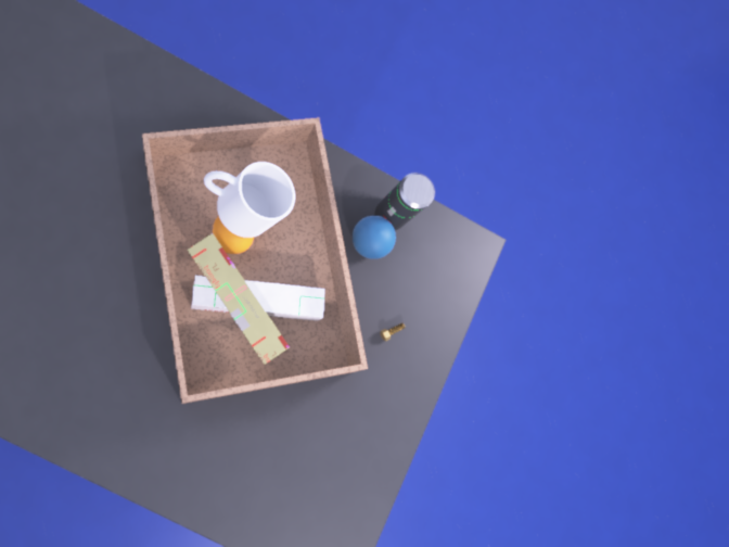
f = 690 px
Question: The mug near (258, 193) is how far from the box near (238, 299)?
Answer: 16.5 cm

Question: Can you estimate how far the can near (406, 200) is from the ball near (373, 237)?
Answer: 8.3 cm

Question: Depth of the ball near (373, 237) from the viewer?
Answer: 103.9 cm

Question: What's the z-distance of the box near (238, 299) from the camera?
Answer: 95.1 cm

Question: Estimate how far the surface at (245, 265) lies from the surface at (266, 212) in the physical scene.
Answer: 9.1 cm

Question: Compute the depth of the mug near (258, 193) in camera coordinates.
Answer: 101.1 cm

